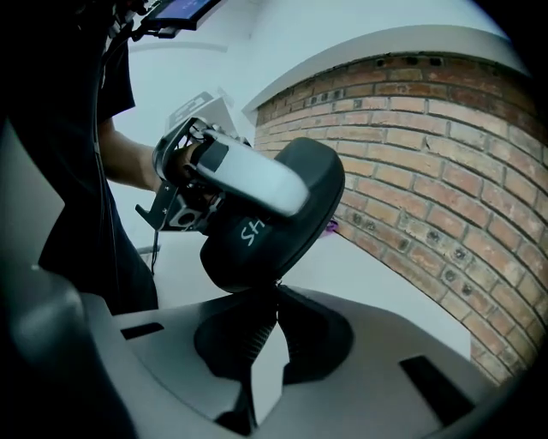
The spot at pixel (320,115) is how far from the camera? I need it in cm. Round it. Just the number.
47

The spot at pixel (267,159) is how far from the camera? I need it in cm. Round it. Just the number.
8

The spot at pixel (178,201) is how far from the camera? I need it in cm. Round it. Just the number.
12

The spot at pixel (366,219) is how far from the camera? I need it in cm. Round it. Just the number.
39

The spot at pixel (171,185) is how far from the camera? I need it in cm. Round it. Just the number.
11

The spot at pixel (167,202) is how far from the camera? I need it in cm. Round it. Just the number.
11

